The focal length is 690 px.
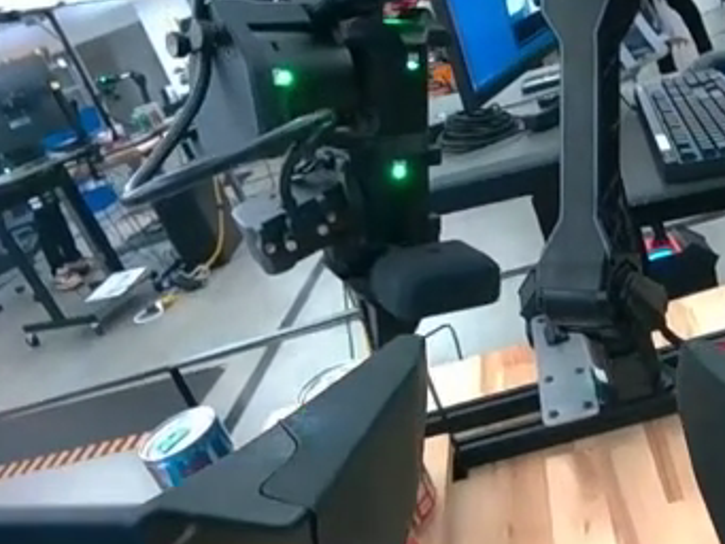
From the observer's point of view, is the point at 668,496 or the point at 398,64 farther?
the point at 668,496

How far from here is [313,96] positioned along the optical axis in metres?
0.35

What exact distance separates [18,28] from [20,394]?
2.54m

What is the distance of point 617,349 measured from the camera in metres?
0.56

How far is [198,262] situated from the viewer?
14.999 ft

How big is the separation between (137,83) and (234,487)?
564.0 centimetres

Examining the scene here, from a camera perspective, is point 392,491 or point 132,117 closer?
point 392,491

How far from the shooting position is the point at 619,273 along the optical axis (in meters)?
0.52

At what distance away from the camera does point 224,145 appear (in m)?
0.35

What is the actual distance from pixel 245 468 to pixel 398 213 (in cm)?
33.2

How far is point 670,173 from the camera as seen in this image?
800mm

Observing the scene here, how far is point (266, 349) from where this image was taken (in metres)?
3.18

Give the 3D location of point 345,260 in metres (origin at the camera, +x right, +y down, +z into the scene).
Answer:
(-0.008, -0.007, 0.407)

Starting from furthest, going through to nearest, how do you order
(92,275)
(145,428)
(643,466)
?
(92,275) > (145,428) > (643,466)

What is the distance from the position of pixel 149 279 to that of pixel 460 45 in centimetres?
403.5

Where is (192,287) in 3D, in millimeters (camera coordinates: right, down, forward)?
(-991, 90, 4393)

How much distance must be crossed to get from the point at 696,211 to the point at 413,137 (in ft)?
1.87

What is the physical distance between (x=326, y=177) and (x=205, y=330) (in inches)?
131.83

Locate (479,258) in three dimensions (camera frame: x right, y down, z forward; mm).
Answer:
(63, -7, 362)

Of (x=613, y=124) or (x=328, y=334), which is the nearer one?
(x=613, y=124)

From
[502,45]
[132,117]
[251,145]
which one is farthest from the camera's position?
[132,117]

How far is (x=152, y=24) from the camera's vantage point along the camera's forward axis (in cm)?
528.4

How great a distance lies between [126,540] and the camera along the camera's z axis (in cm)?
3.8
